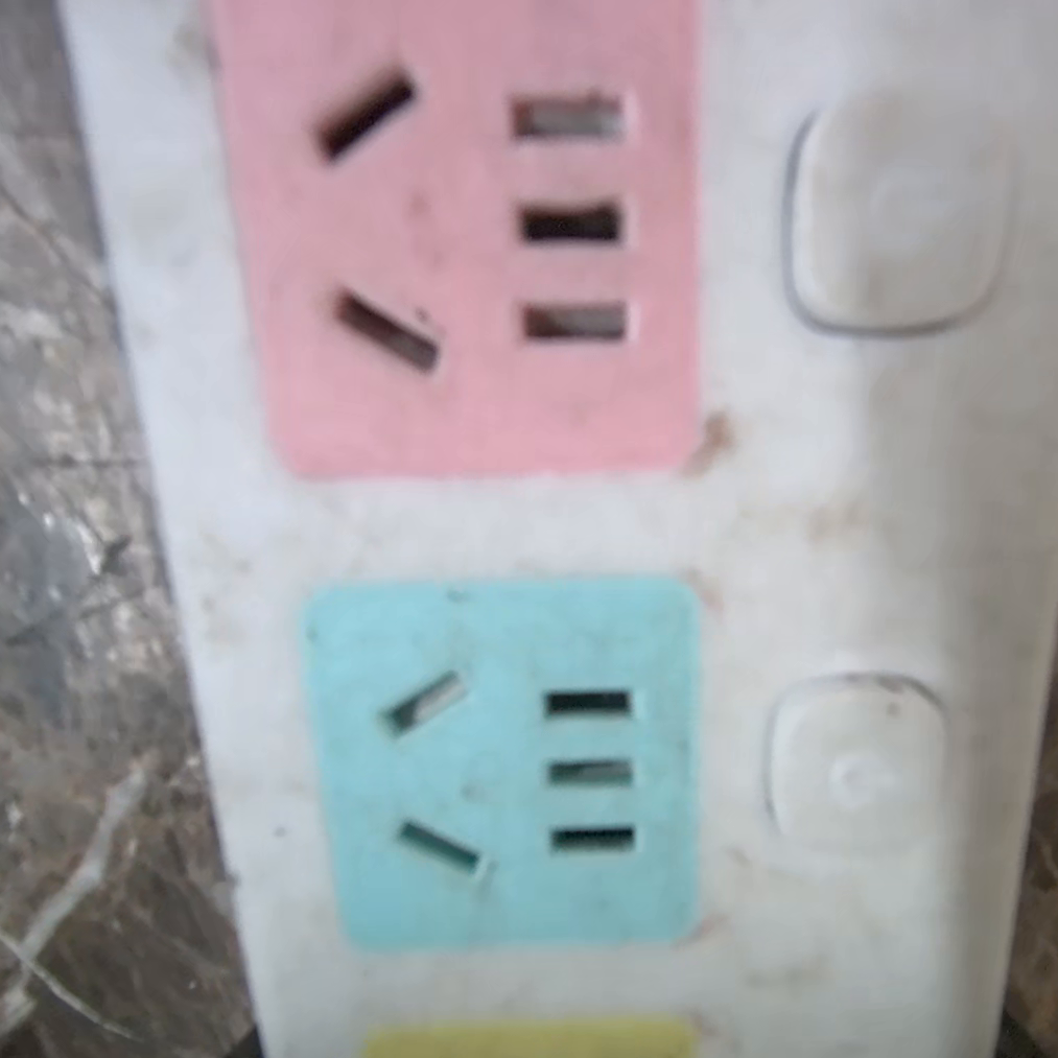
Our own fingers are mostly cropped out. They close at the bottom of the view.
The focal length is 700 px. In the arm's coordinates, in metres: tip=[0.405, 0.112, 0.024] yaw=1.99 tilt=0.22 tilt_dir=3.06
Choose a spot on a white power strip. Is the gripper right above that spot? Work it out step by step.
White power strip: at (625, 698)
Spot straight below the gripper: (618, 949)
Error right in the image ~ -0.002 m
Error up in the image ~ 0.052 m
Image right, in the arm's axes = (cos(yaw), sin(yaw)) = (cos(1.99), sin(1.99)) = (-0.407, 0.913)
Image up, in the arm's axes = (-sin(yaw), cos(yaw)) = (-0.913, -0.407)
Move = error right * image right + error up * image up = -0.002 * (-0.407, 0.913) + 0.052 * (-0.913, -0.407) = (-0.047, -0.023) m
New position = tip + move = (0.405, 0.112) + (-0.047, -0.023) = (0.358, 0.089) m
Length of the move = sqrt((-0.047)**2 + (-0.023)**2) = 0.052 m
Lined up (within 0.02 m)? 0.052 >= 0.02, so no
